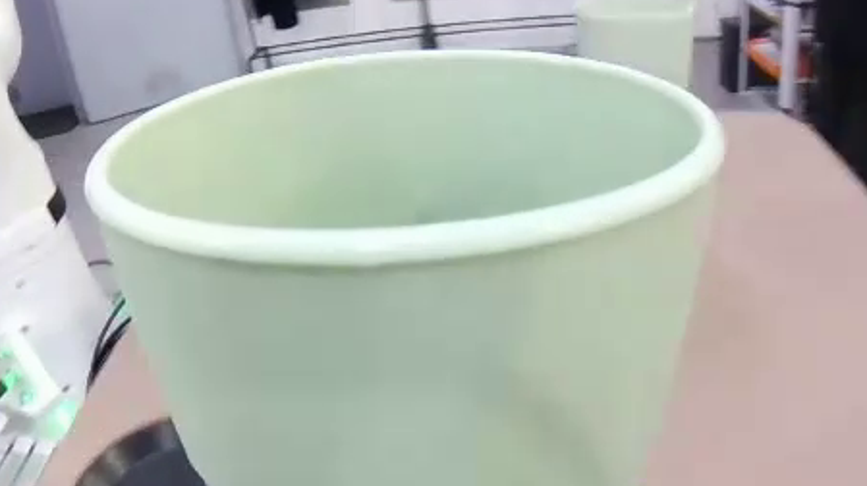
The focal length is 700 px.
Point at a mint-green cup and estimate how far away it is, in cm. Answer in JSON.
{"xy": [408, 269], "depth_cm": 5.7}
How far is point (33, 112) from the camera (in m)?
4.220
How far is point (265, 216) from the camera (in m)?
0.121
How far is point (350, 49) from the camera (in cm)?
383.2
